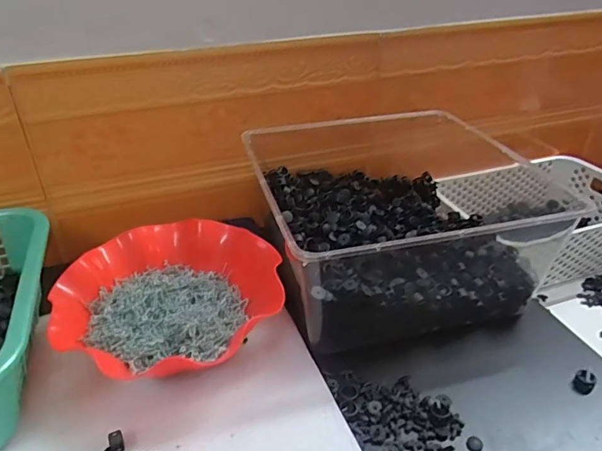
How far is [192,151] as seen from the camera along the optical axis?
0.65 metres

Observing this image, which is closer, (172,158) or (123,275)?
(123,275)

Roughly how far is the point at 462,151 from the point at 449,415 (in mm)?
624

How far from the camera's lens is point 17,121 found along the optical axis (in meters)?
0.53

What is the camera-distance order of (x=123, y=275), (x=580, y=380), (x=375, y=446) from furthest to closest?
(x=123, y=275) > (x=580, y=380) > (x=375, y=446)

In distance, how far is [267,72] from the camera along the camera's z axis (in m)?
0.61

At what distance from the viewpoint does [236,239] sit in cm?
56.0

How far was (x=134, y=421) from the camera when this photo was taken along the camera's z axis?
414mm

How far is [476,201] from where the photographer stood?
34.29 inches

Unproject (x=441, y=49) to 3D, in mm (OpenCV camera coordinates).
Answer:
(195, -245, 665)

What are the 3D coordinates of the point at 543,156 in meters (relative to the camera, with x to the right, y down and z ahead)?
(0.473, -0.135, 0.938)

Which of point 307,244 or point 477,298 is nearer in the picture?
point 477,298

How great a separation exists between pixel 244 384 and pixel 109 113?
1.230 feet

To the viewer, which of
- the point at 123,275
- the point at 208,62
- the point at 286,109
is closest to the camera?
the point at 123,275

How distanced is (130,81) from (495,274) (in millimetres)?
491

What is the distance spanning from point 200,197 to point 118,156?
0.12 meters

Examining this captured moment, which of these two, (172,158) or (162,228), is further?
(172,158)

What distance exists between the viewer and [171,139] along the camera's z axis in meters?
0.63

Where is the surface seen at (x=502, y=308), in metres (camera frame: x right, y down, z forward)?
(0.224, 0.093, 0.534)

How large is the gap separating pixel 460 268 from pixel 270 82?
33.3 cm

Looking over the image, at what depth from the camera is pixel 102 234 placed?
65.2 centimetres

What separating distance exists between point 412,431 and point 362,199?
0.36 metres

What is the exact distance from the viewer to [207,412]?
422 millimetres
